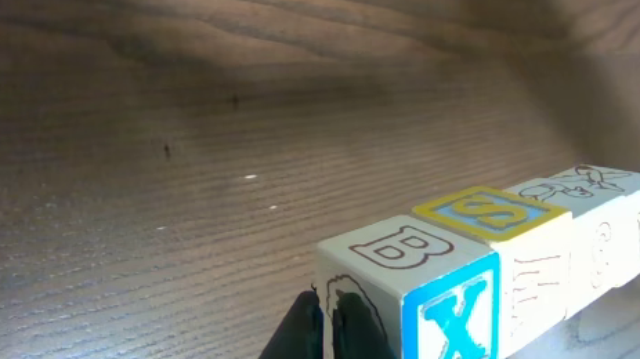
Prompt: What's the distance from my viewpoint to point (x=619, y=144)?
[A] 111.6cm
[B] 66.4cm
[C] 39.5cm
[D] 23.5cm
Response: [C]

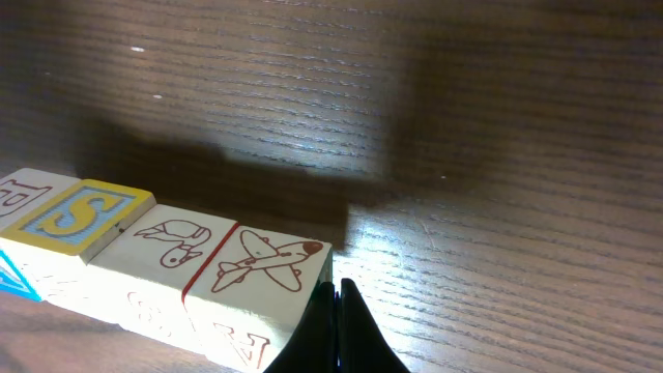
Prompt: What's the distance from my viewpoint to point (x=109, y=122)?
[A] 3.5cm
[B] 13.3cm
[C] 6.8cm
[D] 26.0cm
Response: [B]

